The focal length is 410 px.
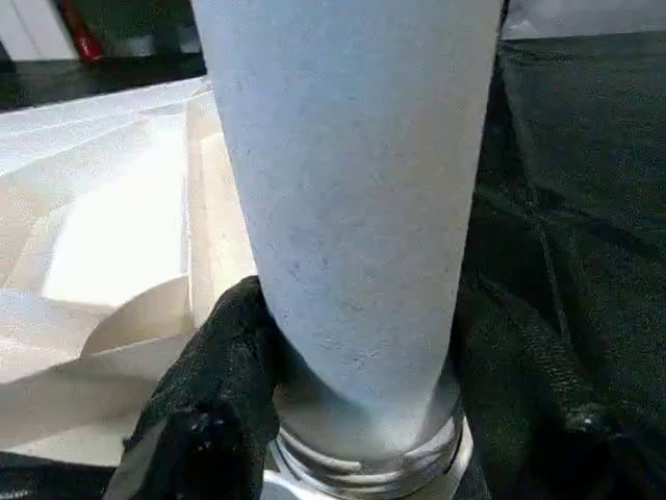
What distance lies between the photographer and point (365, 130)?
0.050m

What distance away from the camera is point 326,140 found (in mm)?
52

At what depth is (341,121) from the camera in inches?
1.97

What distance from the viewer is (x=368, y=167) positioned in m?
0.053

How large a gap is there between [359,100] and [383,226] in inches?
0.69

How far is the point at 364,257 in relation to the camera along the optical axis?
0.060 metres

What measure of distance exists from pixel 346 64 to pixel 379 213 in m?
0.020

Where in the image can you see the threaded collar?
(365,459)

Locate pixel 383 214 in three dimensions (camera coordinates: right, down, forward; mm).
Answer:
(7, -6, 57)

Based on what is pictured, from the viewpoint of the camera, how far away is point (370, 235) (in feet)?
0.192

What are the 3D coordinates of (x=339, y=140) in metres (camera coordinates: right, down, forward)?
(0.001, -0.014, 0.051)

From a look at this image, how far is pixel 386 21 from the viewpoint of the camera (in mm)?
44

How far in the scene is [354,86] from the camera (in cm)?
4.8
